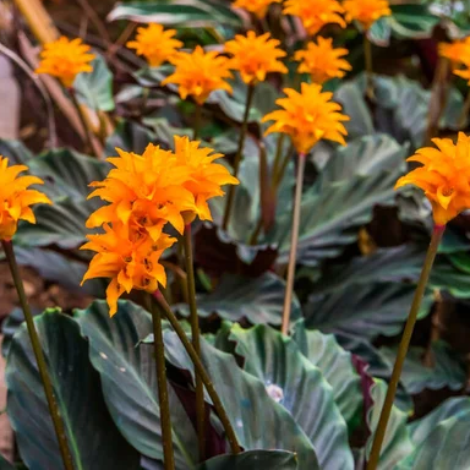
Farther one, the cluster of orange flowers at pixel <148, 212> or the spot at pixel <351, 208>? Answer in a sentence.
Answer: The spot at pixel <351, 208> is further.
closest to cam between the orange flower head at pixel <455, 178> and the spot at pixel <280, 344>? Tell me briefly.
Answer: The orange flower head at pixel <455, 178>, I think.
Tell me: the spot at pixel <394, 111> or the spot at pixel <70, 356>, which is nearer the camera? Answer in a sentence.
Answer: The spot at pixel <70, 356> is the nearer one.
